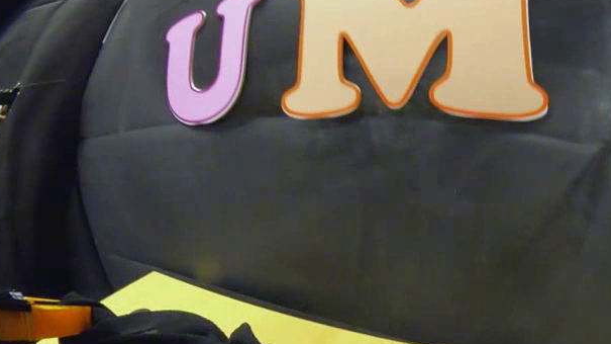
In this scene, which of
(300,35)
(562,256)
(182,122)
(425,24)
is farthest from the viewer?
(182,122)

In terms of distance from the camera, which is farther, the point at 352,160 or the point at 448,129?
the point at 352,160

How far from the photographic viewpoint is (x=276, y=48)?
535 mm

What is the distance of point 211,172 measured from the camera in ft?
2.041

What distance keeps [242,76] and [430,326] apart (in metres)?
0.564

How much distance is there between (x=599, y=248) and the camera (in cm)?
29.2

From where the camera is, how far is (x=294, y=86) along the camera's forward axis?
1.699 feet

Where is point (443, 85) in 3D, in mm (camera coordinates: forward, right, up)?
(400, 166, 138)

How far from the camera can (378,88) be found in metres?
0.447

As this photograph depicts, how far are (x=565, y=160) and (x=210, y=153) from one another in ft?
1.867

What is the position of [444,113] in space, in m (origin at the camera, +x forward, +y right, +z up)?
(0.402, 0.170, 0.094)

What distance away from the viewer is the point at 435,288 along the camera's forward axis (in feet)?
1.364

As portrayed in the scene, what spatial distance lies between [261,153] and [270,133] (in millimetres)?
41

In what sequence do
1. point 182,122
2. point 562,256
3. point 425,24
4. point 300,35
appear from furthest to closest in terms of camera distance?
point 182,122, point 300,35, point 425,24, point 562,256

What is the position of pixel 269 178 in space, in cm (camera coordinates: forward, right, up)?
(55.1, -5.9, -0.9)

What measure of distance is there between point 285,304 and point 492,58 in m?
0.553

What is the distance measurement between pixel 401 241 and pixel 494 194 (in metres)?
0.149

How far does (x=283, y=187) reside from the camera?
0.538 m

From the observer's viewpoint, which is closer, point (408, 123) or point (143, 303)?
point (408, 123)

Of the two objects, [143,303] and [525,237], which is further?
[143,303]

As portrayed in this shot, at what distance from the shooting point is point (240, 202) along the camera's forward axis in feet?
1.928

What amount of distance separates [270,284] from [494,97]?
0.496 metres

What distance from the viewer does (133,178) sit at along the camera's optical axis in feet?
2.553
